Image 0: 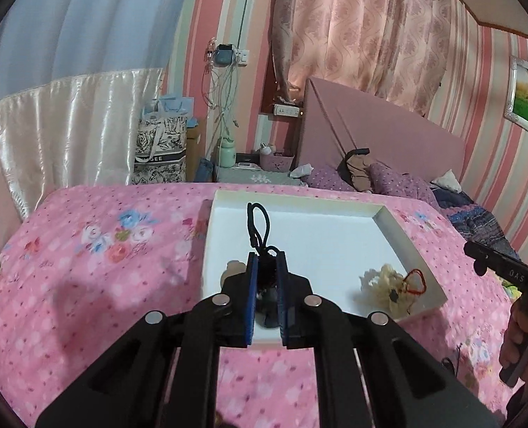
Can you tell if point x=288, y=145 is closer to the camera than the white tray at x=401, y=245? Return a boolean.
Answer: false
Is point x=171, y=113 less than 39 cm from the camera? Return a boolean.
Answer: false
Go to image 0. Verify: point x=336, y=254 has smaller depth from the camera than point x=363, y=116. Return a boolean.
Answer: true
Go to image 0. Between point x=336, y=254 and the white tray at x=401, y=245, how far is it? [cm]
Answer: 13.7
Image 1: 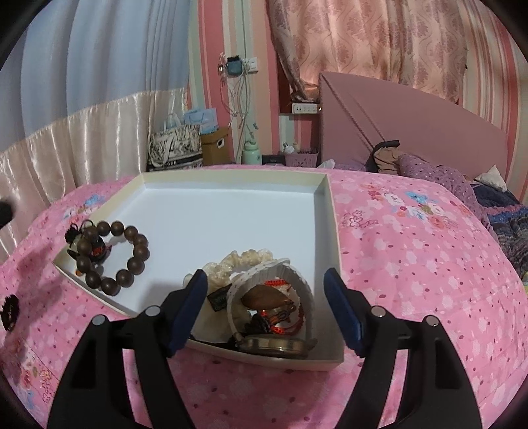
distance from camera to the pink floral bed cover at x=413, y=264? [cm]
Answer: 16.1
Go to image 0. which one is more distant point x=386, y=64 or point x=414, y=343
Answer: point x=386, y=64
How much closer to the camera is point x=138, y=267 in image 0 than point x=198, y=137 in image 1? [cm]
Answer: 62.3
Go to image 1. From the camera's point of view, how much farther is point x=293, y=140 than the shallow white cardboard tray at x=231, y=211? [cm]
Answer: 87.4
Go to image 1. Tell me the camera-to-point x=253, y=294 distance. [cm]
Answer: 13.5
